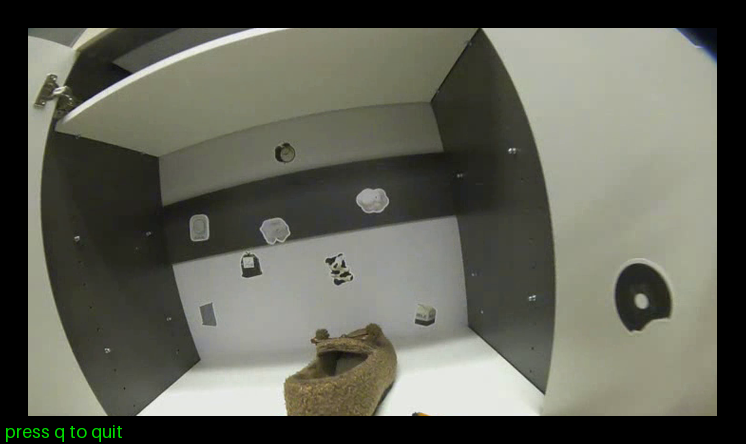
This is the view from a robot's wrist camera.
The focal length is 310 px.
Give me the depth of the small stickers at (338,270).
Around 48.8 centimetres
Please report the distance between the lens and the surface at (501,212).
Around 32.7 centimetres
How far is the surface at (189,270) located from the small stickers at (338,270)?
Around 27.3 centimetres
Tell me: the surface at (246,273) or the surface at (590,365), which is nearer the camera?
The surface at (590,365)
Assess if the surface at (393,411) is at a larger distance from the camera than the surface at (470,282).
No
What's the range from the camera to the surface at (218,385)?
Around 35.8 centimetres
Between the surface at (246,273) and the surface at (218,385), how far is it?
Around 21.8 centimetres
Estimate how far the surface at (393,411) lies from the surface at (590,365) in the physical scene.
Around 21.7 centimetres
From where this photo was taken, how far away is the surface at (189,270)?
Around 46.6 centimetres
